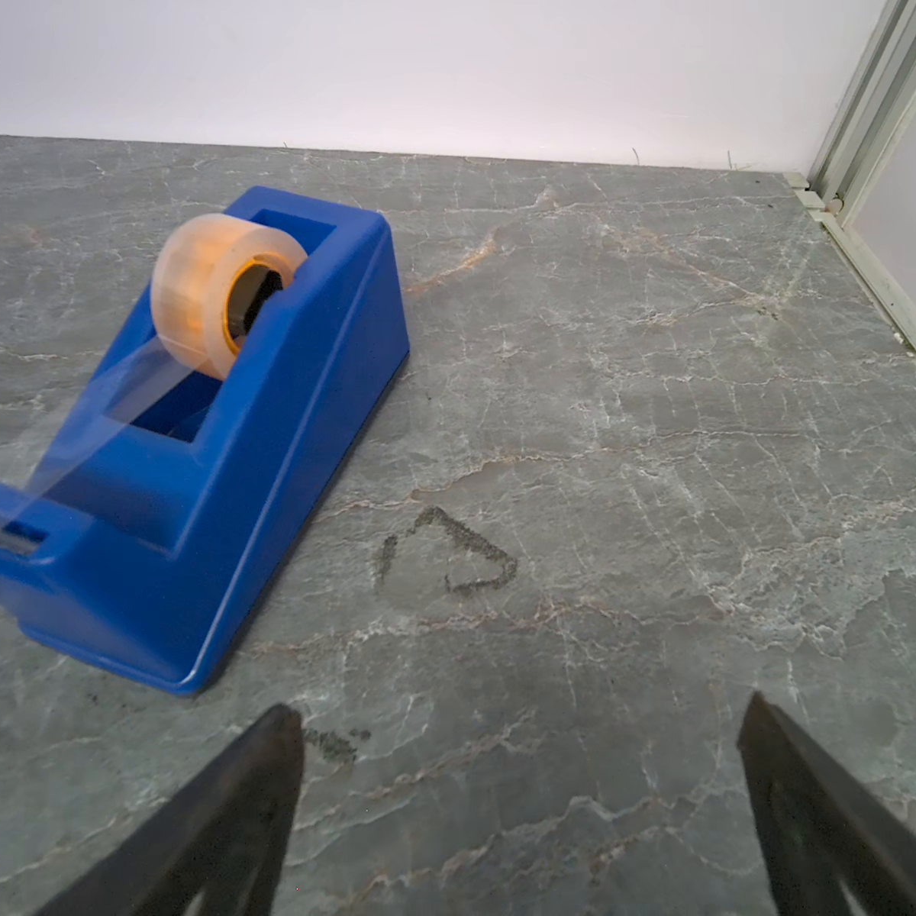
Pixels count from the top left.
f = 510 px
Q: lateral offset of the blue tape dispenser seen at column 179, row 443 from the end effector's fingertips. [inches]
Answer: 3.6 to the left
Find how much the blue tape dispenser seen at column 179, row 443 is above or below the end effector axis, per the wrist camera. [inches]
Answer: 0.9 up
How far is the blue tape dispenser seen at column 179, row 443 from me, looking through this camera? [inches]
Answer: 5.5
